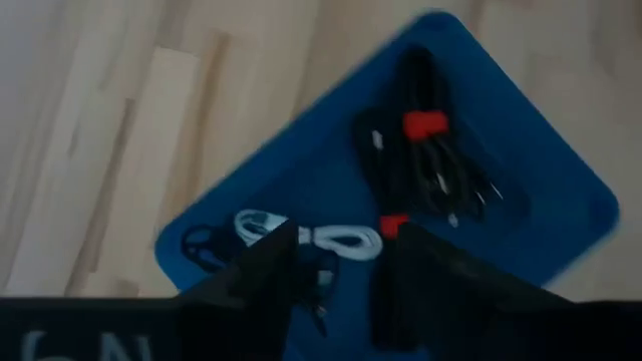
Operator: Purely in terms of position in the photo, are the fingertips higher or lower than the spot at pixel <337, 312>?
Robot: Higher
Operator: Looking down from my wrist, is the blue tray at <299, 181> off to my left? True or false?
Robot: True
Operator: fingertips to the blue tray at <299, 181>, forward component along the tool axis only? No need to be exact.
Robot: 0.16 meters
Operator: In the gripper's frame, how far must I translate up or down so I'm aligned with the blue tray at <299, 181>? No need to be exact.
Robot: 0.04 meters down
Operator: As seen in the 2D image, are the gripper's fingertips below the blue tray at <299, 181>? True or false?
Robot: True
